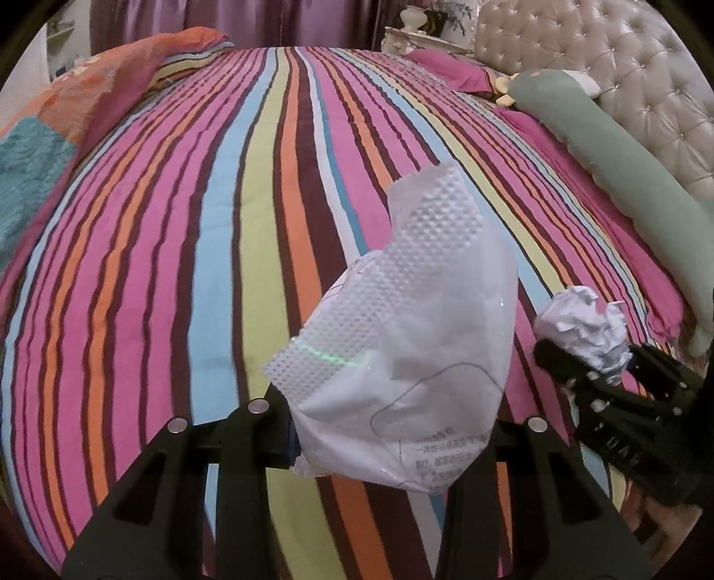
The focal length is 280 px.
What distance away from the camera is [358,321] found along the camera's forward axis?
6.5cm

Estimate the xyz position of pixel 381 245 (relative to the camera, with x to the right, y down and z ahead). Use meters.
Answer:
(0.019, -0.036, 0.219)

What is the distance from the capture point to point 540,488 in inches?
1.64

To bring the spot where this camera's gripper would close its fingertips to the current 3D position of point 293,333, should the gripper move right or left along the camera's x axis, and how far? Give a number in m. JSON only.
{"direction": "left", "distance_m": 0.040}

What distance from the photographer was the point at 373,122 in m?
0.354

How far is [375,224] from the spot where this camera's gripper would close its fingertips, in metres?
0.136

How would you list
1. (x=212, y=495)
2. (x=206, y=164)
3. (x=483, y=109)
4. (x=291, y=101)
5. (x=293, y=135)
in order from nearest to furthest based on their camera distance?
(x=212, y=495) < (x=206, y=164) < (x=293, y=135) < (x=291, y=101) < (x=483, y=109)

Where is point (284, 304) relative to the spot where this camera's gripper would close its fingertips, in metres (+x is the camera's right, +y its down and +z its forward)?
(-0.049, -0.025, 0.047)

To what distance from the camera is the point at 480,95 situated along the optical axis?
0.642 meters

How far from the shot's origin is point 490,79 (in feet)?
2.029

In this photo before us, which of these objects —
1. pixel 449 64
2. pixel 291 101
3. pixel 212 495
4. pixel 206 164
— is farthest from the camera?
pixel 449 64

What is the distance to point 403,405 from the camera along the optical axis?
2.49 inches

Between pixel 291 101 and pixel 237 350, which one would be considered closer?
pixel 237 350

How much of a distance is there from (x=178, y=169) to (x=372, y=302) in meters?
0.303

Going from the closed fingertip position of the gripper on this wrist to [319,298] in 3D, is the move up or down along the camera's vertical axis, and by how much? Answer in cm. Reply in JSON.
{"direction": "up", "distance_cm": 2.9}

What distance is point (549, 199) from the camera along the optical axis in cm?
34.5

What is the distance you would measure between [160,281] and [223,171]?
0.458ft

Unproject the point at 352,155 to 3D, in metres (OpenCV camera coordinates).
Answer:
(-0.006, -0.155, 0.288)

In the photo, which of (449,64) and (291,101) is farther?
(449,64)

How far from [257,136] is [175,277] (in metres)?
0.214

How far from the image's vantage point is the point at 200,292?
0.560ft

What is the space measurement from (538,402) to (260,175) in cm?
31.9

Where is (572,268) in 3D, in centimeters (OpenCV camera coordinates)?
(26.1, -2.7, 25.8)

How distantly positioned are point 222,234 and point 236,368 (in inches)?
4.40

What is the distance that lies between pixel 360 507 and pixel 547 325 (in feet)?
0.485

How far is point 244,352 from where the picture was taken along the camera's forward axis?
15.6 centimetres
